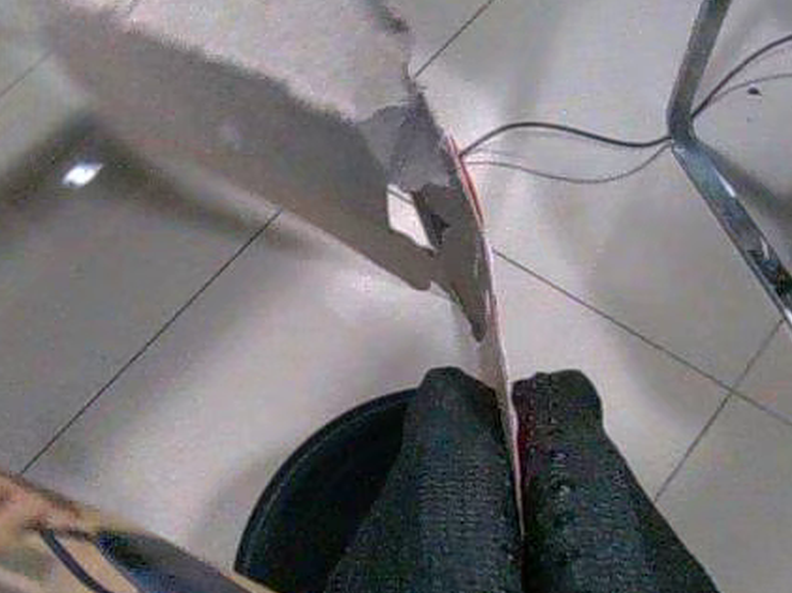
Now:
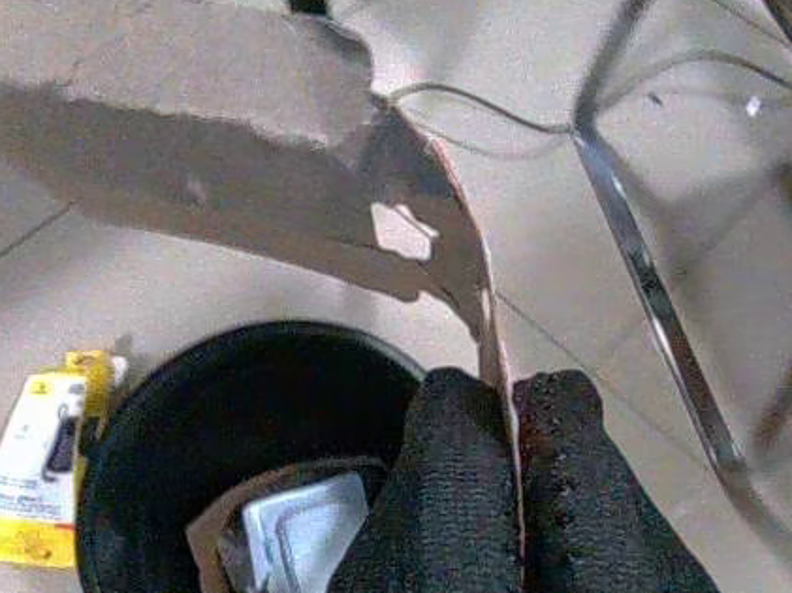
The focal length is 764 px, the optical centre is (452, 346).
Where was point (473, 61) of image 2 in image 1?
[555, 90]
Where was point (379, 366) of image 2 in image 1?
hidden
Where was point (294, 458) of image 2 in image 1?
hidden
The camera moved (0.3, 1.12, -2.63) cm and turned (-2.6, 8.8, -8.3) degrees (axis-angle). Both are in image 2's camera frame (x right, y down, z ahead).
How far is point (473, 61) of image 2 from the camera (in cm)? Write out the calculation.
Match in image 1: (555, 90)
Lens distortion: small
Without the rotation = (555, 90) rotated by (2.6, -8.8, 8.3) degrees = (477, 64)
Parallax in x = 477 - 473 = 4 px, too small to triangulate
Depth: about 95.3 cm
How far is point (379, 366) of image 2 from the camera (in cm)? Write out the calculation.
Match in image 1: hidden, so can't triangulate
Depth: about 53.6 cm
